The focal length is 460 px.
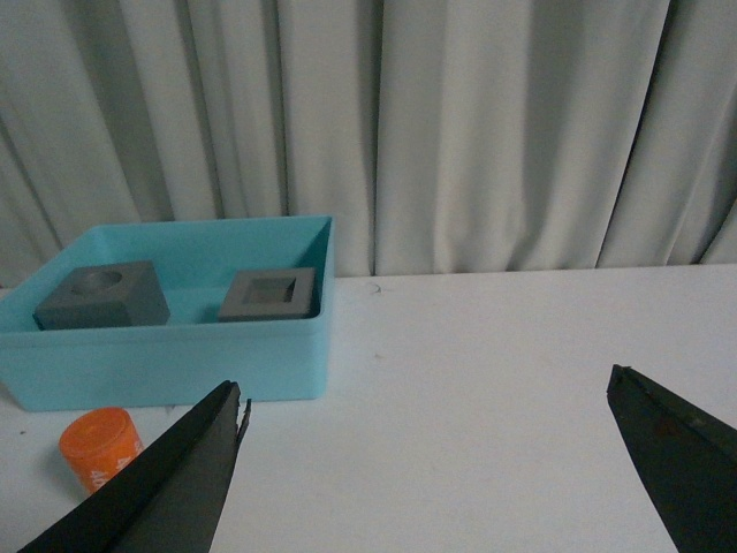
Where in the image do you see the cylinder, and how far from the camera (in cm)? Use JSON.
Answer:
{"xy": [101, 447], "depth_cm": 31.5}

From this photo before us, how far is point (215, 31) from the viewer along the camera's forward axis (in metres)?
0.474

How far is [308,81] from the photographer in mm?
506

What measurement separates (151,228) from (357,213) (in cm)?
26.7

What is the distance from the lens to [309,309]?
45.4 centimetres

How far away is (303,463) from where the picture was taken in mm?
394

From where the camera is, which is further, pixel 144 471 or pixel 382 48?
pixel 382 48

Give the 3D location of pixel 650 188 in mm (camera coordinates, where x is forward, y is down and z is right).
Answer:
(583, -120, 360)

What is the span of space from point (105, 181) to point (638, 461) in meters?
0.637

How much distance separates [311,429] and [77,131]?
1.449 feet

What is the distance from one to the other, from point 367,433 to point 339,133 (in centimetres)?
34.3

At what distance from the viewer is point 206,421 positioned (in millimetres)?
84

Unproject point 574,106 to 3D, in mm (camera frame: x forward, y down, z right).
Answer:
(527, -203, 237)

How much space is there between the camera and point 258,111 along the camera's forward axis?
521 mm

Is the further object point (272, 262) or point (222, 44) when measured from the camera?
point (272, 262)

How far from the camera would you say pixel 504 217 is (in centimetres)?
62.0

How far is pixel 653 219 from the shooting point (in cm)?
61.2

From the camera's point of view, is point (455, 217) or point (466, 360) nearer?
point (466, 360)

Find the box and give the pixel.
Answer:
(174, 363)
